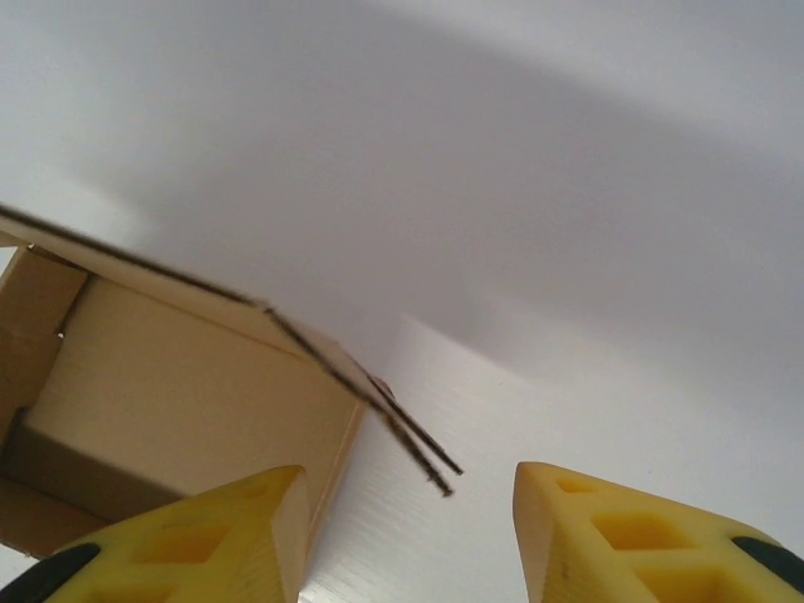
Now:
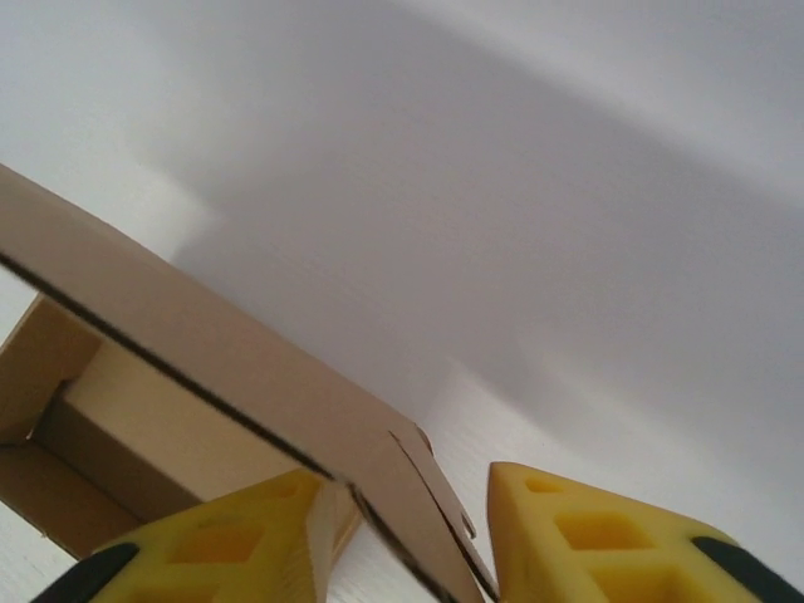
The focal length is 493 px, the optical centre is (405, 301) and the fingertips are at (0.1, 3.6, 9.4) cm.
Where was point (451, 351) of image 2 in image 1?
[404, 307]
